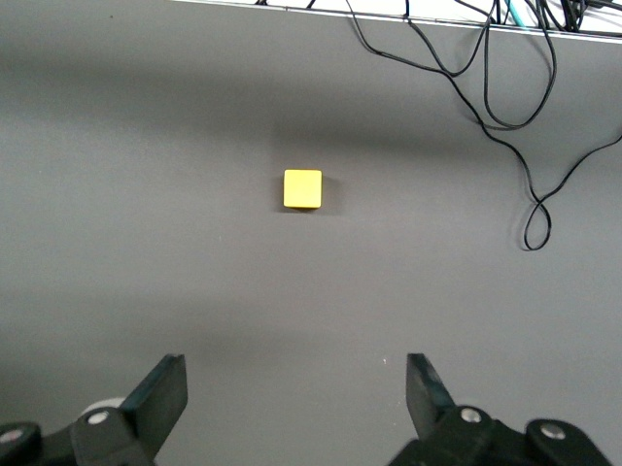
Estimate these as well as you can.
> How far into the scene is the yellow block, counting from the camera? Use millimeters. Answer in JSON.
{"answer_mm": 514}
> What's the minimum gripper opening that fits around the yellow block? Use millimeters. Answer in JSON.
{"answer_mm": 50}
